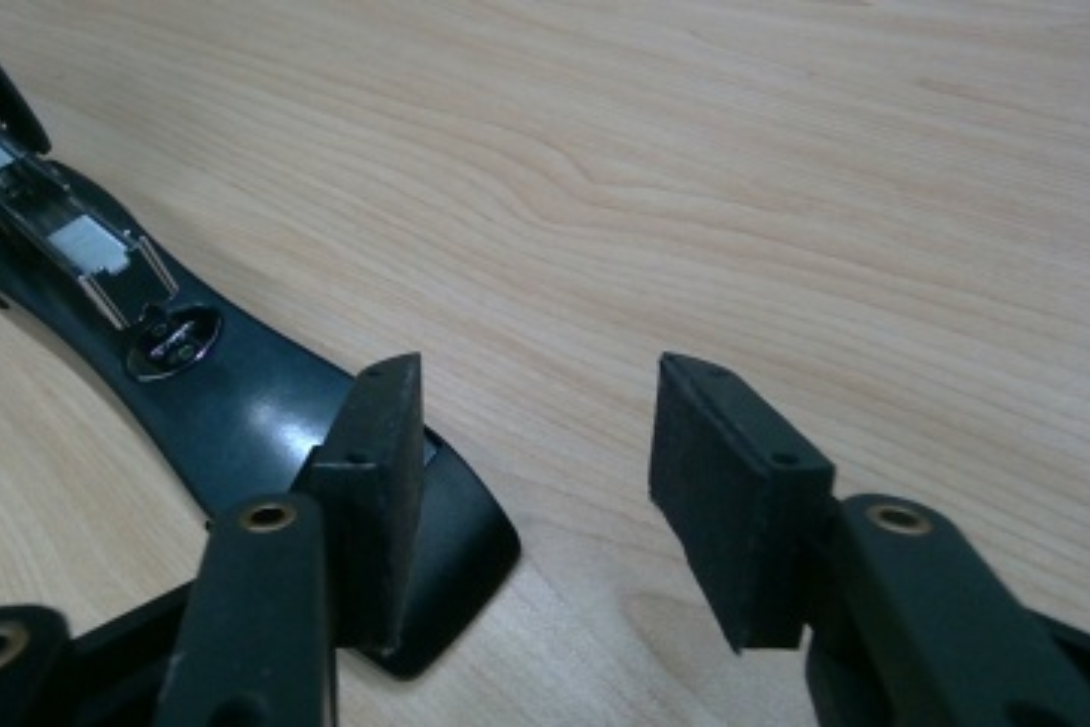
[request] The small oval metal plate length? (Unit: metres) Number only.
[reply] 0.026
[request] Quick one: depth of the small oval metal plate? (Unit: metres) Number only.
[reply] 0.177
